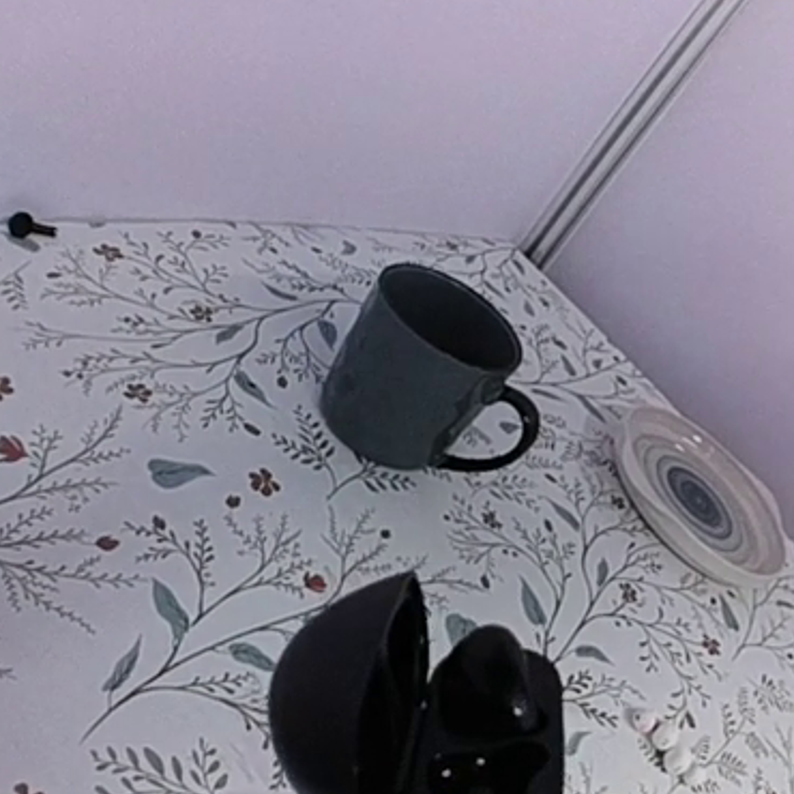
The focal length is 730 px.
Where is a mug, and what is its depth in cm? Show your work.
Location: (428, 357)
Endpoints: (346, 336), (538, 432)
Span in pixels = √((538 - 346)² + (432 - 336)²) = 215 px
Physical span ≈ 11.5 cm
Depth = focal length × physical span / span in pixels = 730 × 11.5 / 215 = 39.0 cm
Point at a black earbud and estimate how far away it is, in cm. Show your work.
Location: (486, 674)
Endpoints: (439, 687), (529, 678)
Span in pixels = √((529 - 439)² + (687 - 678)²) = 90 px
Physical span ≈ 1.3 cm
Depth = focal length × physical span / span in pixels = 730 × 1.3 / 90 = 10.5 cm
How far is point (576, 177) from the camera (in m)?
0.76
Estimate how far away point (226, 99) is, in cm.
41.3
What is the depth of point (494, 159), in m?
0.66
